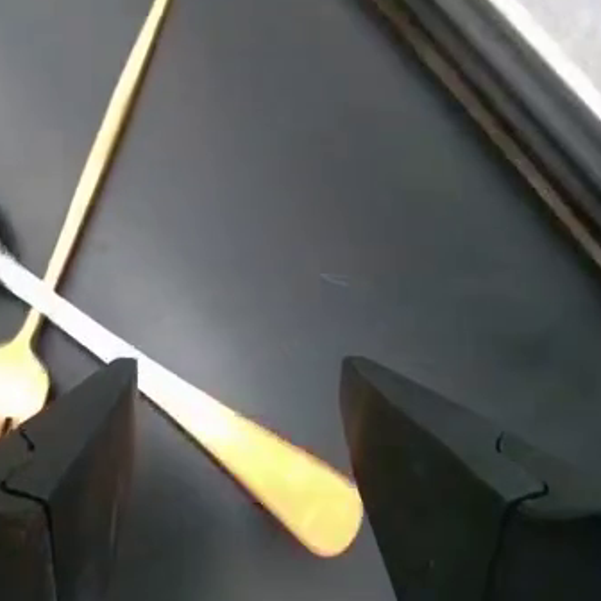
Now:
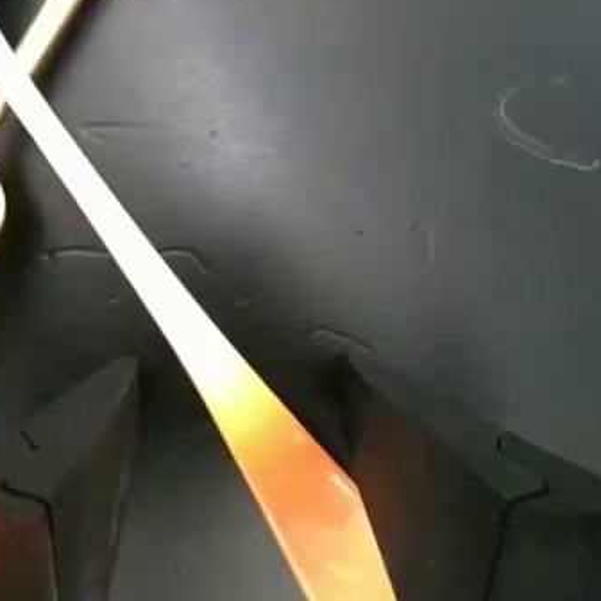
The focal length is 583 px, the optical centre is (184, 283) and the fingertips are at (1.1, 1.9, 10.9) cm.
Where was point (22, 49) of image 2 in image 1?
[46, 277]
